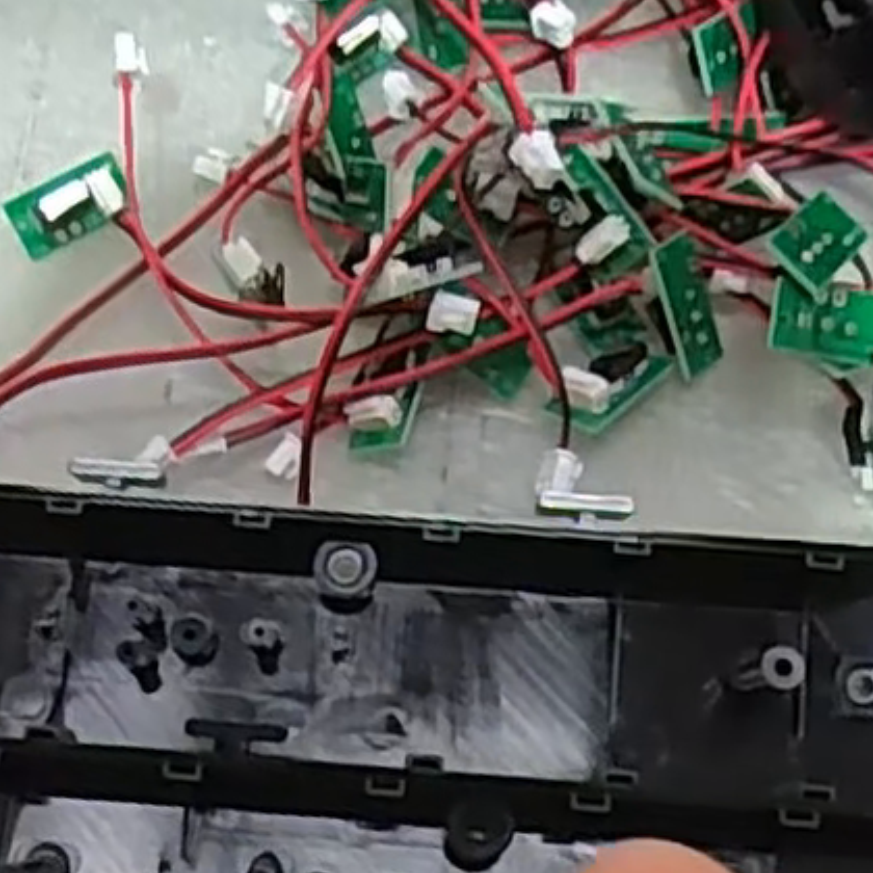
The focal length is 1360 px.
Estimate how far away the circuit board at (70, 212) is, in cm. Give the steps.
Opposite edges: (14, 233), (124, 177)
Physical size: about 2.8 cm
Size in the image = sqrt((124 - 14)^2 + (233 - 177)^2) = 123 px
Depth = focal length * physical size / size in the image = 1360 * 2.8 / 123 = 31.0 cm
